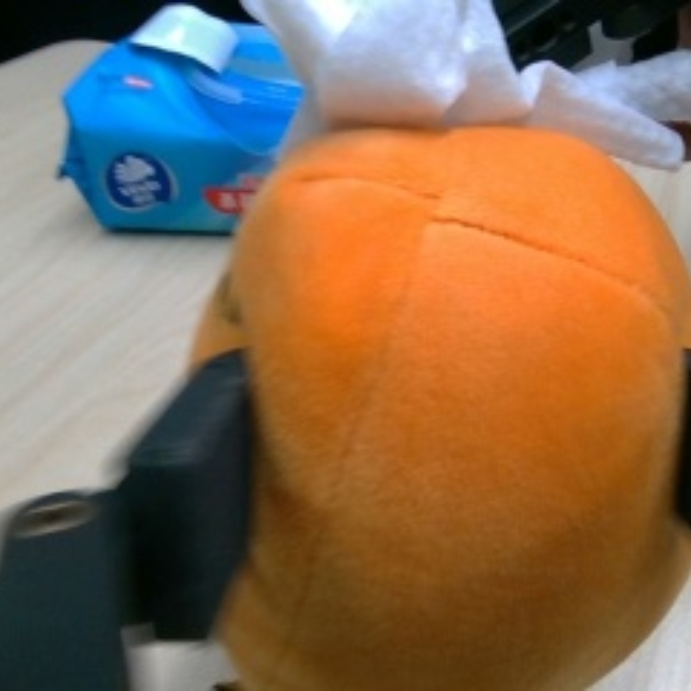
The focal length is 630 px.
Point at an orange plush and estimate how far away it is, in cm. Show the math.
Location: (456, 306)
Opposite edges: (257, 408), (680, 408)
Size in the image = 680 - 257 = 423 px
True size ≈ 5.6 cm
Depth = focal length * true size / size in the image = 630 * 5.6 / 423 = 8.3 cm
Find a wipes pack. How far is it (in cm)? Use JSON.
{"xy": [182, 105], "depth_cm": 28.3}
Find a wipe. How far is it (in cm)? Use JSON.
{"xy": [401, 64], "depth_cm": 9.8}
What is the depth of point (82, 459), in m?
0.21
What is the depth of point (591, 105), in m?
0.11
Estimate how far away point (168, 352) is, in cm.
25.1
